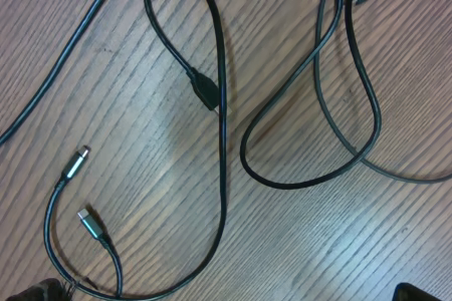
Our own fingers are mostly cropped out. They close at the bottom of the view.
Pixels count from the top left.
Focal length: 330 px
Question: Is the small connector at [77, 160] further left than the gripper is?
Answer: yes

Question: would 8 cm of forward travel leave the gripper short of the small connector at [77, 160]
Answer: yes

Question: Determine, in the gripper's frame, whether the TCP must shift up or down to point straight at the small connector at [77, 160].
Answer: down

